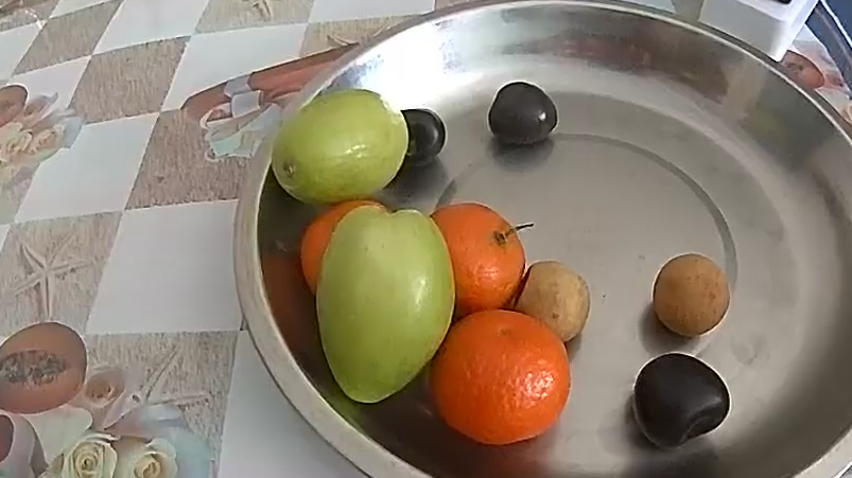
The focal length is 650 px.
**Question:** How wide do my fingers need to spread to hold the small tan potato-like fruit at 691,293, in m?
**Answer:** Just about 0.025m.

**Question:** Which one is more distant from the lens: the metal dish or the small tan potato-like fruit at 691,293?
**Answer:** That would be the metal dish.

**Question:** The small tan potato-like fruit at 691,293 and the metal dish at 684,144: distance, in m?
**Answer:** approx 0.090m

